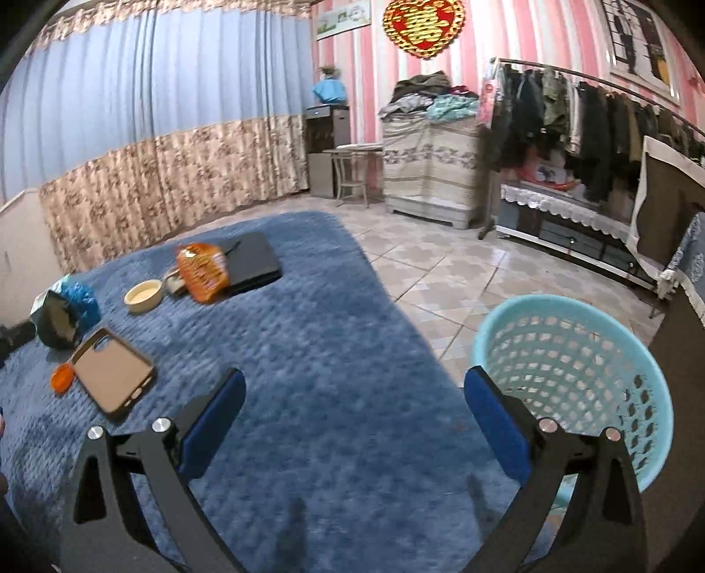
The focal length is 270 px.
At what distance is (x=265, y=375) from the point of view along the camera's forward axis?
20.1cm

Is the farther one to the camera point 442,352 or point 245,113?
point 245,113

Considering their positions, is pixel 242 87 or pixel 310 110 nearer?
pixel 242 87

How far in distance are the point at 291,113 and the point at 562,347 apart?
3.130 metres

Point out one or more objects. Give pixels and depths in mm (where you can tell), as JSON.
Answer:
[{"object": "tiled floor", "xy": [441, 273], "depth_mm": 1336}, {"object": "light-blue mesh basket", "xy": [569, 351]}]

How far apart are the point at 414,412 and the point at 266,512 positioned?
118 millimetres

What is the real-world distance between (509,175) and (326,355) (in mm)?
2124

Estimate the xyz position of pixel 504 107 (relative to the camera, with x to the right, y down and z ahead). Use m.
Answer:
(0.935, -1.132, 1.212)

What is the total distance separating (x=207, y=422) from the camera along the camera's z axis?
7.0 centimetres

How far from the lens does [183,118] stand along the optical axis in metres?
1.702

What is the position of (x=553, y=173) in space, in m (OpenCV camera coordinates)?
(1.547, -0.901, 1.545)

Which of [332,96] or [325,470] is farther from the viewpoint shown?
[332,96]

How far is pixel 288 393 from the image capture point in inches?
7.37

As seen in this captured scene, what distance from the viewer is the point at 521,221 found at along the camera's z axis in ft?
5.348

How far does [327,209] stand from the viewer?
2.420 m

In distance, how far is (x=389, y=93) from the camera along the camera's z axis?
2118 mm

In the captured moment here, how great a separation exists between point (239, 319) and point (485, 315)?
1025 millimetres

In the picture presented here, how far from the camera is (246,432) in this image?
0.158 m
